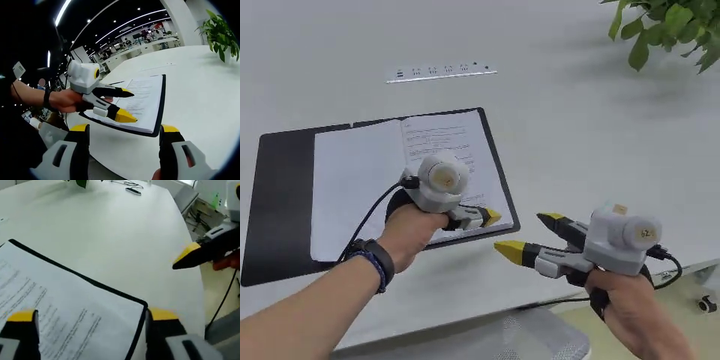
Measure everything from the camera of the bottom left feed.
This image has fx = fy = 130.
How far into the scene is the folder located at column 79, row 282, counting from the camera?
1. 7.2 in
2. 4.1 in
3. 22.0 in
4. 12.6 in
1
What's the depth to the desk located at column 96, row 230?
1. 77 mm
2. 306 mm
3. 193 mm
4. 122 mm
2
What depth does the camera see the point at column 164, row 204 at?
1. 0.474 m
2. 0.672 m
2
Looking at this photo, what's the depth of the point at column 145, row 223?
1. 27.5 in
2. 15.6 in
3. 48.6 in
2
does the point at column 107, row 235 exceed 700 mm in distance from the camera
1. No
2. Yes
1
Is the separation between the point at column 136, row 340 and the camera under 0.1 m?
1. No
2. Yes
1
